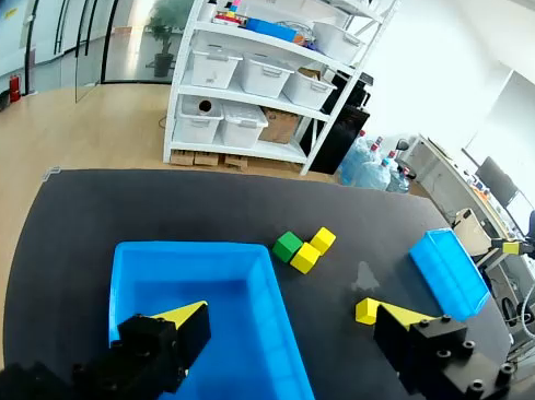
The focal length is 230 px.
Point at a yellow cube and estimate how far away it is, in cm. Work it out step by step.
Pixel: (306, 256)
Edges: (298, 268), (313, 247)
Span in the image = √((313 − 298)² + (268 − 247)²) = 26 px
Actual span ≈ 3.9 cm
Depth = focal length × actual span / span in the image = 230 × 3.9 / 26 = 34.5 cm
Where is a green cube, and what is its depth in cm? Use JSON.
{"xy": [287, 245], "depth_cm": 33.6}
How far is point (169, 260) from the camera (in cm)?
22.1
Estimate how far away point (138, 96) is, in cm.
180.2
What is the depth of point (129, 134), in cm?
140.9
